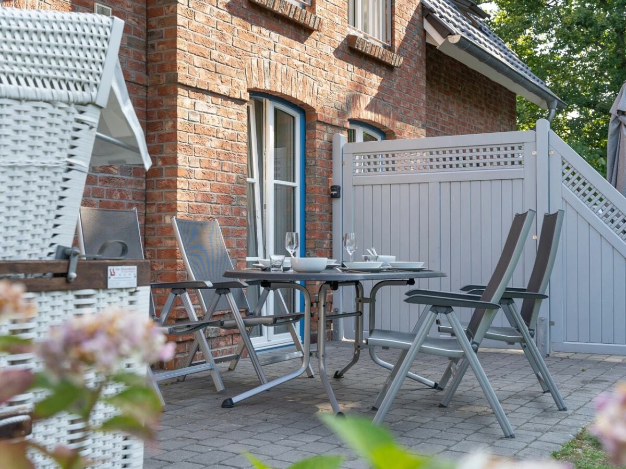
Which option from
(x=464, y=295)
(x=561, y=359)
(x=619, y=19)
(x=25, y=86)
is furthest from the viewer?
(x=619, y=19)

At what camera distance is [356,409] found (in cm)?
409

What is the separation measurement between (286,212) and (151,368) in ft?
7.95

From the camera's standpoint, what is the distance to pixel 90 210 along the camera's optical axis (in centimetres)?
435

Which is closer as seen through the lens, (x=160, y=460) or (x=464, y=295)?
(x=160, y=460)

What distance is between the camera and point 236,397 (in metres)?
4.11

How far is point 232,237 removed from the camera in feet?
19.2

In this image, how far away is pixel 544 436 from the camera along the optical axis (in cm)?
347

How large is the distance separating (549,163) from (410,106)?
268 cm

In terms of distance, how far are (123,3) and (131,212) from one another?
5.15ft

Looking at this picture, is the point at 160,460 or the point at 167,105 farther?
the point at 167,105

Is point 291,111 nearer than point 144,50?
No

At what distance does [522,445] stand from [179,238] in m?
2.48

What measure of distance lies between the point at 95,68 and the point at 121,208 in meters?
3.73

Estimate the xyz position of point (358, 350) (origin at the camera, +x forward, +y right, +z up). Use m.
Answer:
(4.92, 0.30, -0.78)

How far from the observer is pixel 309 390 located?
4.68 metres

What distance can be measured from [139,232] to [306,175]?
2711 mm

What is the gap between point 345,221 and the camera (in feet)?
23.7

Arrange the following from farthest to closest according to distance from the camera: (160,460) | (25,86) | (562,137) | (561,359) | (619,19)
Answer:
(562,137), (619,19), (561,359), (160,460), (25,86)

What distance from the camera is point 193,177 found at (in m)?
5.41

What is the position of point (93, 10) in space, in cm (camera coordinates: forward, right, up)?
(481, -144, 147)

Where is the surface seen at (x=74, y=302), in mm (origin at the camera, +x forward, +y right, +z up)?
(1464, -476, -136)

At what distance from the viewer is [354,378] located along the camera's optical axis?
16.9 ft
